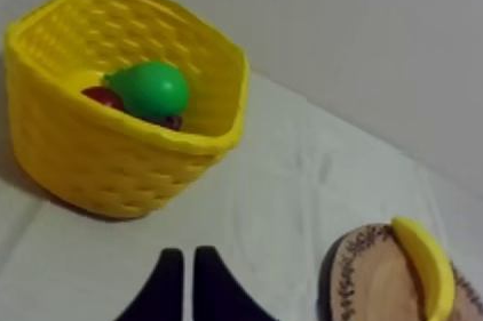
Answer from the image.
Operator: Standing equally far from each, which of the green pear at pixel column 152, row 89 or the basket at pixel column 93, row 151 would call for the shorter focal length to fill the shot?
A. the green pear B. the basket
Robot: B
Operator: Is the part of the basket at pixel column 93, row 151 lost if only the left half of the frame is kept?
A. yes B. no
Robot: B
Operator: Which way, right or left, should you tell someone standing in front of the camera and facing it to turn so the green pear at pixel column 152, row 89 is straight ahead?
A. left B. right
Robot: B
